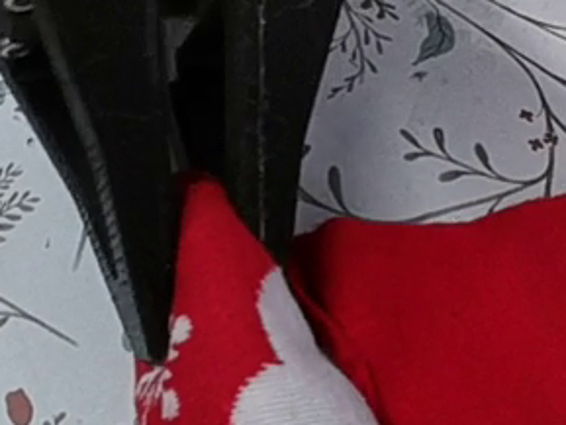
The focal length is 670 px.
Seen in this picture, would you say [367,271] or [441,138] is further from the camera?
[441,138]

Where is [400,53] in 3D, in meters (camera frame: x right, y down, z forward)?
(0.032, -0.044, 0.180)

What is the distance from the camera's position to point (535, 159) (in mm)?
154

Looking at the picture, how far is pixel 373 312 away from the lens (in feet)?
0.391

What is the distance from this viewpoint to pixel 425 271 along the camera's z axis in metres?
0.125

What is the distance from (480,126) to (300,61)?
7.6cm

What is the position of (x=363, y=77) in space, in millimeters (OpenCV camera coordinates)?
(21, -36, 174)

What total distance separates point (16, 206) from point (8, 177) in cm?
1.1

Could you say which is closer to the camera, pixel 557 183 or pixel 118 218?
pixel 118 218

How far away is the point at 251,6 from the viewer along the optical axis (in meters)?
0.098

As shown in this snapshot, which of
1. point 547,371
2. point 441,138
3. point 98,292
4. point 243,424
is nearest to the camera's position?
point 243,424

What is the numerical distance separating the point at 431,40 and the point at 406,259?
0.276 feet

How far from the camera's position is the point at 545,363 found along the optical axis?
0.111 metres

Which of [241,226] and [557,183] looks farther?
[557,183]

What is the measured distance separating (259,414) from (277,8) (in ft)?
0.192

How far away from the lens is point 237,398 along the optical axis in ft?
0.255

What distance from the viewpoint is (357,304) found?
12.0 cm

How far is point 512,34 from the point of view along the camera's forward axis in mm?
185

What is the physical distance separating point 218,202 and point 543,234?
0.234ft

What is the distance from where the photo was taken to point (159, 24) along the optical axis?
8.9cm

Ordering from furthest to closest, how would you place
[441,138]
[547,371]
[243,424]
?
[441,138] → [547,371] → [243,424]

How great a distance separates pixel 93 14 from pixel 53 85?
0.043 metres

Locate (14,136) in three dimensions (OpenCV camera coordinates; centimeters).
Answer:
(-7.2, -2.1, 16.9)
